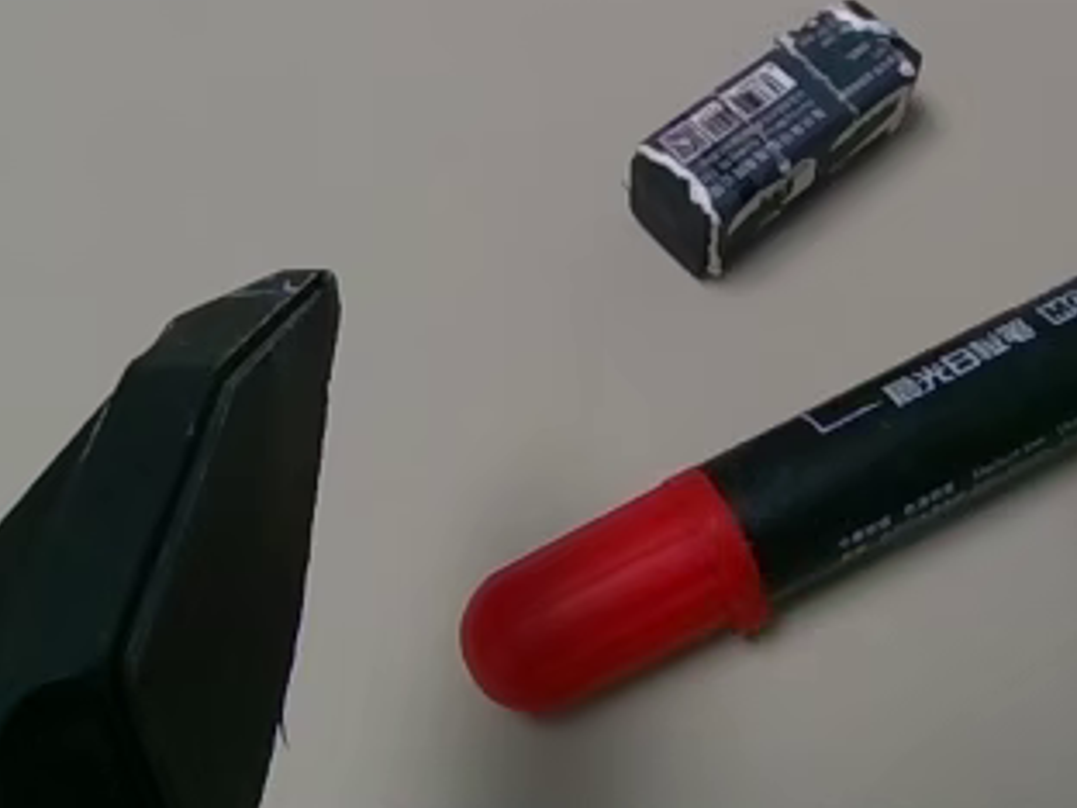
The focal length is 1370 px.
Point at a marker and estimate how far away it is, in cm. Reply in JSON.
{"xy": [892, 457], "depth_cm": 15.2}
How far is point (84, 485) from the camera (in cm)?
8.4
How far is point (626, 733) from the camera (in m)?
0.151
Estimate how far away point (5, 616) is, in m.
0.075
